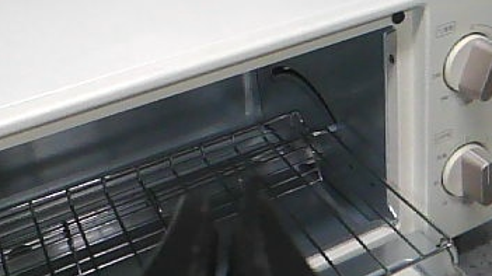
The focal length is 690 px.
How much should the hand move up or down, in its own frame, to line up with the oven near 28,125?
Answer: down 6.2 centimeters
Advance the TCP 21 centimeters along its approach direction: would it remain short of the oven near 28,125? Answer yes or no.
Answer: no
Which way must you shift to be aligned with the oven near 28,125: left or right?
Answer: left
